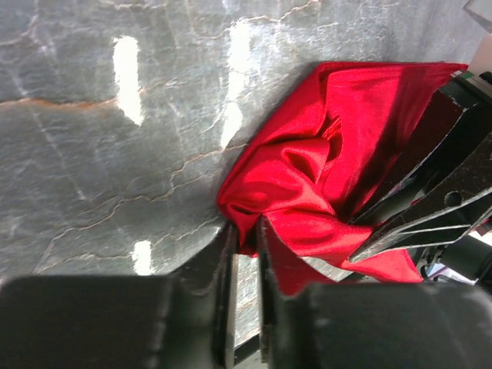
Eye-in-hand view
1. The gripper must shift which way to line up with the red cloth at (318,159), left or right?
Right.
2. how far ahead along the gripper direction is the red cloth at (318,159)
Roughly 2.7 cm.
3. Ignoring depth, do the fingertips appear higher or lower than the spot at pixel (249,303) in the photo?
Higher.
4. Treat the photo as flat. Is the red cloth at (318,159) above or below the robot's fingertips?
Above.
